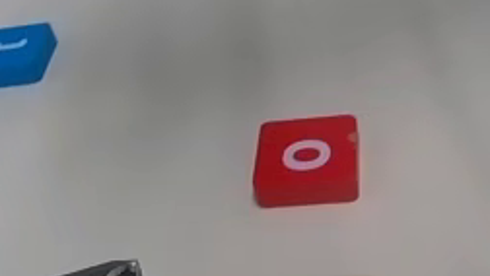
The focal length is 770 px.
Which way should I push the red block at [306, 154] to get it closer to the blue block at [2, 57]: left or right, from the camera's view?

Left

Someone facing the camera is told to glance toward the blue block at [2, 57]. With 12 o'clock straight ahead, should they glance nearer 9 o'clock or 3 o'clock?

3 o'clock

